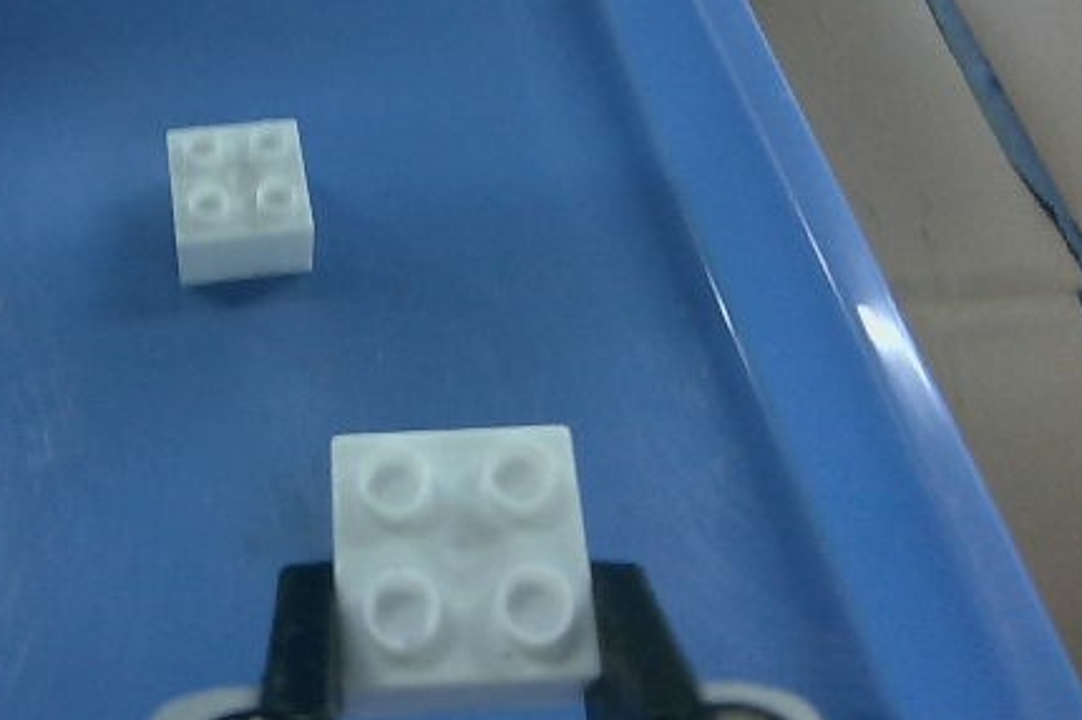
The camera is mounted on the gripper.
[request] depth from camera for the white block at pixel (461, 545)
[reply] 5.6 in or so.
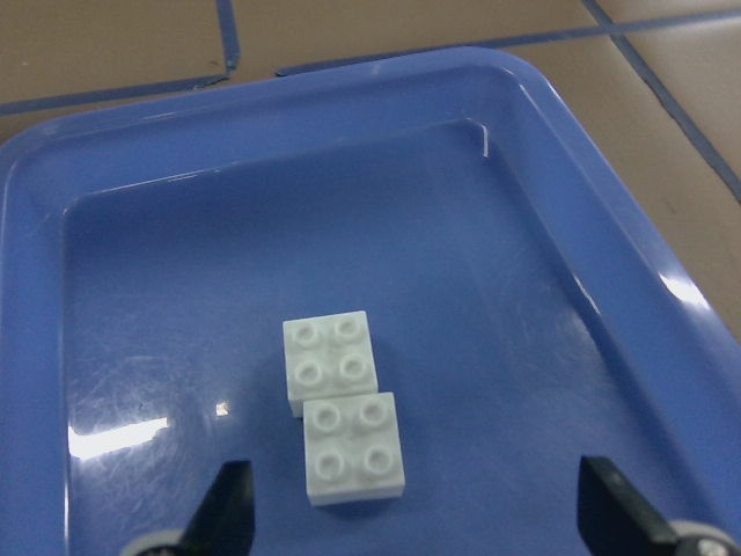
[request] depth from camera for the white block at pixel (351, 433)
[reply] 7.1 in or so.
